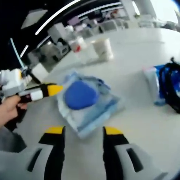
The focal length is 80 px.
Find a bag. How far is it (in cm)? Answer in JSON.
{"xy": [88, 103], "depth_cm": 16.6}
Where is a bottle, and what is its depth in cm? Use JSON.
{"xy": [81, 50], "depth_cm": 28.1}
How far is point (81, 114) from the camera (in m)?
0.16
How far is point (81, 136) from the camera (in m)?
0.11
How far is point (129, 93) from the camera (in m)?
0.14
